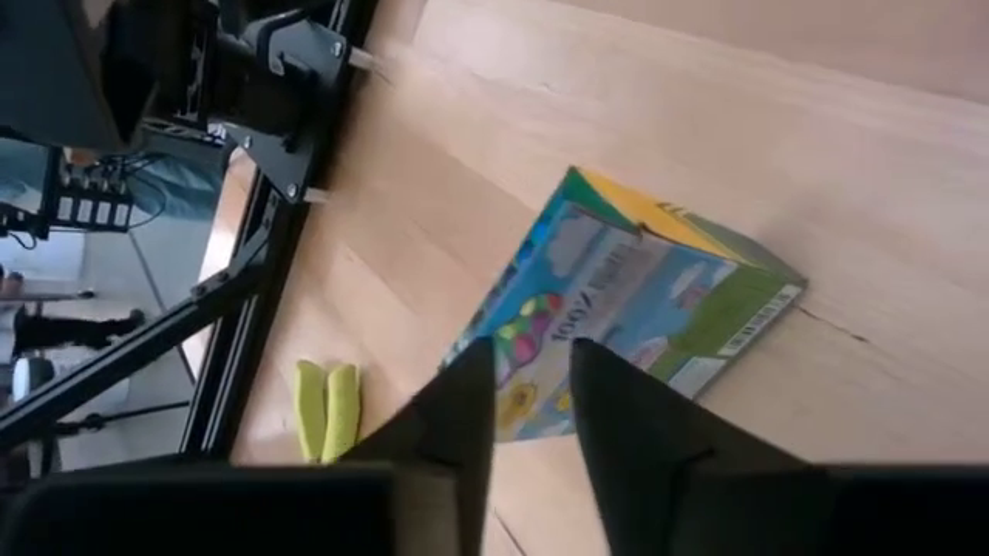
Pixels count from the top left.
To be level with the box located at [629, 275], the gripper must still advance 0.9 cm.
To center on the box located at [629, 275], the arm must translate right.
